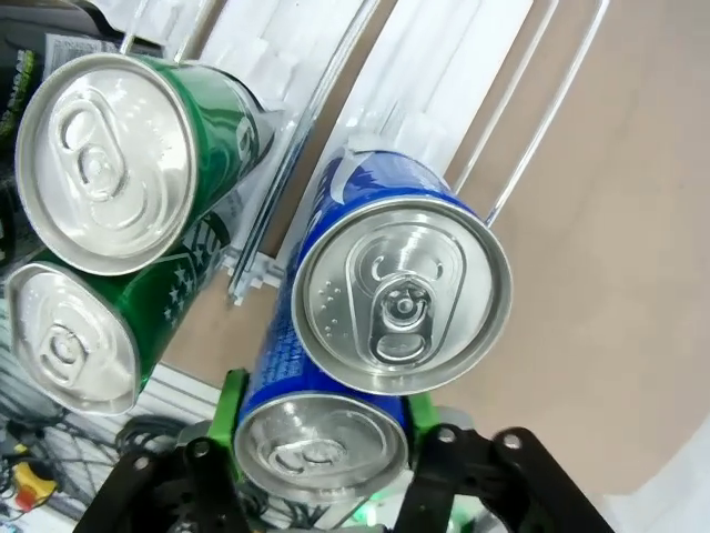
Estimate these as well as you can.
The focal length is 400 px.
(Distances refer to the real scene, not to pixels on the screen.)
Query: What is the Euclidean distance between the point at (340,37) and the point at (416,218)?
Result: About 5.8 in.
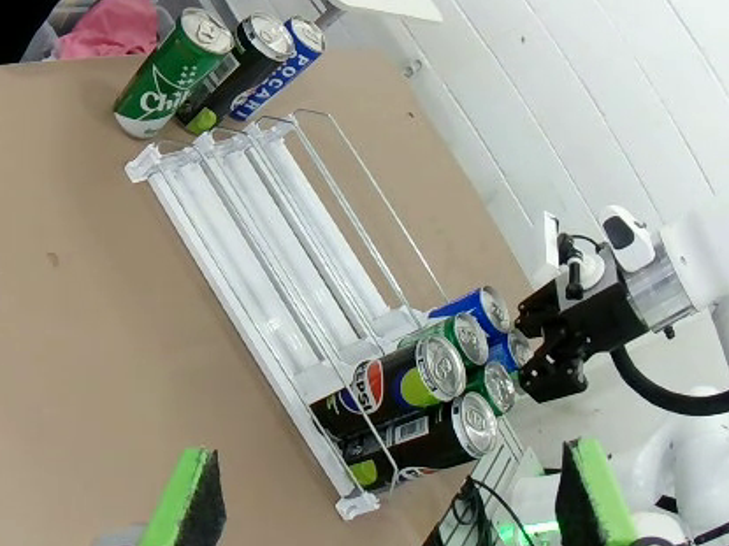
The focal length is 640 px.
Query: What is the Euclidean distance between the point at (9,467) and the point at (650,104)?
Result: About 66.6 in.
